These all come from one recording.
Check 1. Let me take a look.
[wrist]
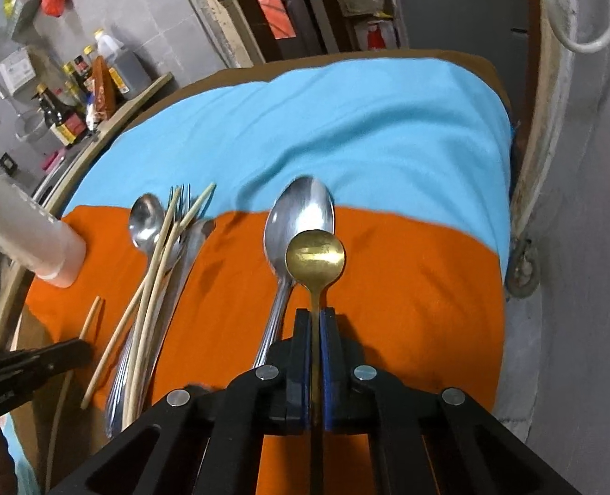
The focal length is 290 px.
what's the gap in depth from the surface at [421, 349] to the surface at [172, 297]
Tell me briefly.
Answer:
Estimated 0.055 m.
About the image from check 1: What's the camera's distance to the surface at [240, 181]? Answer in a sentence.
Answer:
It's about 0.189 m away.
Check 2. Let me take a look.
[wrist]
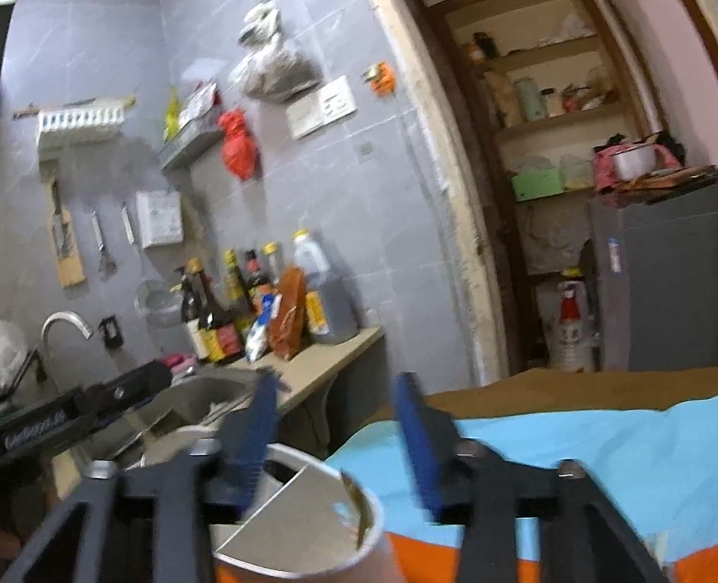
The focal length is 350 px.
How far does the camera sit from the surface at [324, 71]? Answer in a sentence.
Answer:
It's roughly 0.656 m from the lens.
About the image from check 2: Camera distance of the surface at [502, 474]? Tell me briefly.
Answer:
Maybe 0.069 m.
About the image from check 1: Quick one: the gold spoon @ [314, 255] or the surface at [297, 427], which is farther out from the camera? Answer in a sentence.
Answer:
My answer is the gold spoon @ [314, 255].
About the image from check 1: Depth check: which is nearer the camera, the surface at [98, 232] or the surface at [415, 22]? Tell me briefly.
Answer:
The surface at [98, 232], I think.
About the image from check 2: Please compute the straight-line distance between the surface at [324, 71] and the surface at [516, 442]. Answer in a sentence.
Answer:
I get 0.758 m.
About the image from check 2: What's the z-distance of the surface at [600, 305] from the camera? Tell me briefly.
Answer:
Looks like 1.132 m.
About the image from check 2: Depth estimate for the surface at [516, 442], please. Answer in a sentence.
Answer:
That's 0.268 m.
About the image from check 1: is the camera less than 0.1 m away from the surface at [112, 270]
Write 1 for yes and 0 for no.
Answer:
0
